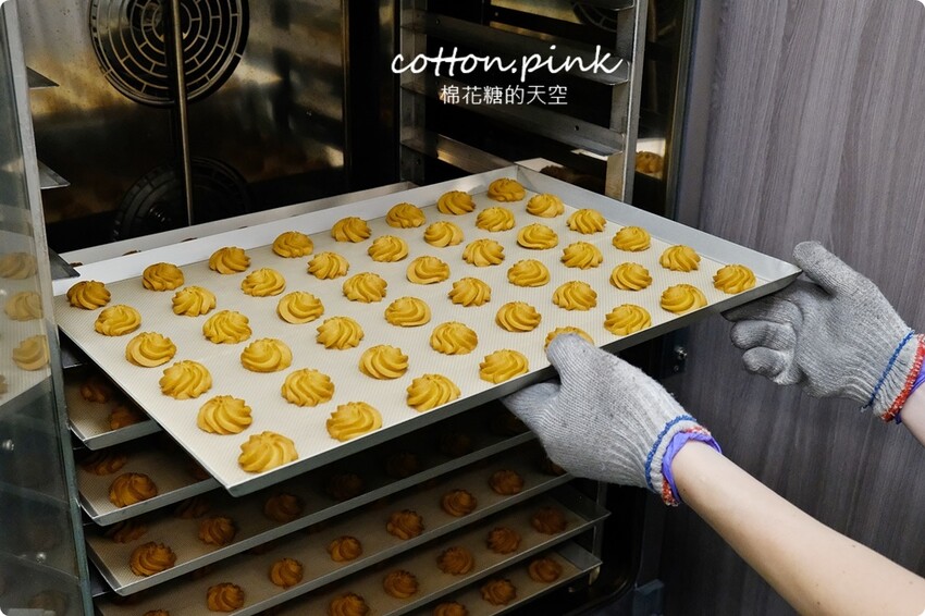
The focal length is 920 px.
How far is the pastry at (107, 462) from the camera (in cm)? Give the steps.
Endpoints: (82, 467), (126, 460)
Actual size ~ 4.0 cm
Size in pixels = sqrt((126 - 82)**2 + (467 - 460)**2) = 45 px
Depth = focal length * actual size / size in pixels = 920 * 4.0 / 45 = 81.8 cm
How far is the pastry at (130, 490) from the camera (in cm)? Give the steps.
Endpoints: (109, 499), (155, 483)
Actual size ~ 4.2 cm
Size in pixels = sqrt((155 - 109)**2 + (499 - 483)**2) = 49 px
Depth = focal length * actual size / size in pixels = 920 * 4.2 / 49 = 78.9 cm
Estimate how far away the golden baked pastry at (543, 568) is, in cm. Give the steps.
Endpoints: (527, 569), (563, 569)
Actual size ~ 4.6 cm
Size in pixels = 563 - 527 = 36 px
Depth = focal length * actual size / size in pixels = 920 * 4.6 / 36 = 117.6 cm
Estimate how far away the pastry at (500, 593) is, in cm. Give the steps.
Endpoints: (480, 591), (516, 591)
Actual size ~ 4.5 cm
Size in pixels = 516 - 480 = 36 px
Depth = focal length * actual size / size in pixels = 920 * 4.5 / 36 = 115.0 cm
